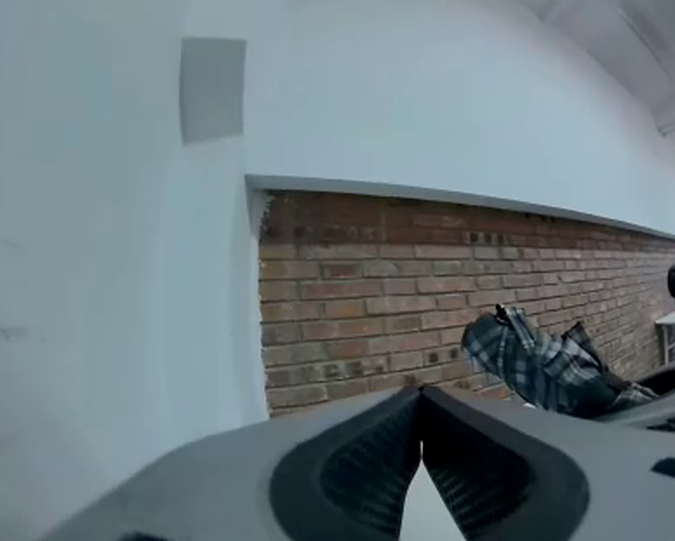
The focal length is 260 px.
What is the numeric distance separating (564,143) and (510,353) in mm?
1330

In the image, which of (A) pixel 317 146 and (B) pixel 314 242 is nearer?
(A) pixel 317 146

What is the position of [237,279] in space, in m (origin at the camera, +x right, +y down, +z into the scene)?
(-0.229, 0.020, 0.617)

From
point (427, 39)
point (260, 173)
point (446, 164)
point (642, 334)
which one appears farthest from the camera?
point (642, 334)

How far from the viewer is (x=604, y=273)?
0.957 metres

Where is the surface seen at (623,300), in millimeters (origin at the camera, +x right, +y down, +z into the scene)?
(1666, 209, 959)

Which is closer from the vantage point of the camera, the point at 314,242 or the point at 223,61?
the point at 223,61

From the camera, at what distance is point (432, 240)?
85.3cm

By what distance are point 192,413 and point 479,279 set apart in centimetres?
92.4

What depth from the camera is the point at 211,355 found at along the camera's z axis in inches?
20.96

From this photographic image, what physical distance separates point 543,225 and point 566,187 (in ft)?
0.681

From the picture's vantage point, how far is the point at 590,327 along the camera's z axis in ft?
2.926

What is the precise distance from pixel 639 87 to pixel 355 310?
3.738m

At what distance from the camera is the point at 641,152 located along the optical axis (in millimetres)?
1064

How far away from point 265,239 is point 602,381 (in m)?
0.798

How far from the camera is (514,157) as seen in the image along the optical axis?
0.781 m

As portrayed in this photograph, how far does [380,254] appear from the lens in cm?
82.4

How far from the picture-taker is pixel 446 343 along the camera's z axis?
802mm

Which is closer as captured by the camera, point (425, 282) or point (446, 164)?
point (446, 164)

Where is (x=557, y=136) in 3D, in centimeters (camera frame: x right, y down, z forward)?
(99.3, -65.0, 85.1)

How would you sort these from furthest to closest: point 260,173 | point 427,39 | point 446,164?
point 427,39 > point 446,164 > point 260,173

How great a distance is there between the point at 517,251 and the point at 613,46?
2510mm

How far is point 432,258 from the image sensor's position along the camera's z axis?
0.844 m
